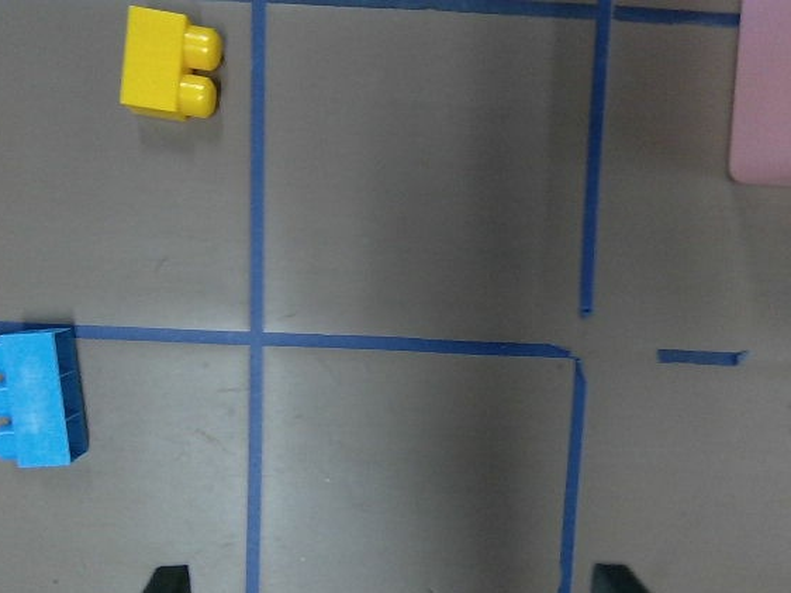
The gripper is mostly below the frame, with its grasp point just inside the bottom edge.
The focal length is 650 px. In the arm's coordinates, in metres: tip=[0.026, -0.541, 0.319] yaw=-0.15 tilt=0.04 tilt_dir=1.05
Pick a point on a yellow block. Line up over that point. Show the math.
Yellow block: at (163, 45)
Spot straight below the gripper: (358, 386)
Gap right in the picture ~ -0.122 m
Gap up in the picture ~ 0.233 m
Picture right, in the arm's axes = (cos(yaw), sin(yaw)) = (cos(-0.15), sin(-0.15)) = (0.989, -0.149)
Picture up, in the arm's axes = (-sin(yaw), cos(yaw)) = (0.149, 0.989)
Move = gap right * picture right + gap up * picture up = -0.122 * (0.989, -0.149) + 0.233 * (0.149, 0.989) = (-0.086, 0.249) m
Target = tip + move = (0.026, -0.541) + (-0.086, 0.249) = (-0.060, -0.292) m
Length of the move = sqrt((-0.086)**2 + 0.249**2) = 0.263 m
Lined up to begin with (within 0.02 m)? 0.263 >= 0.02, so no
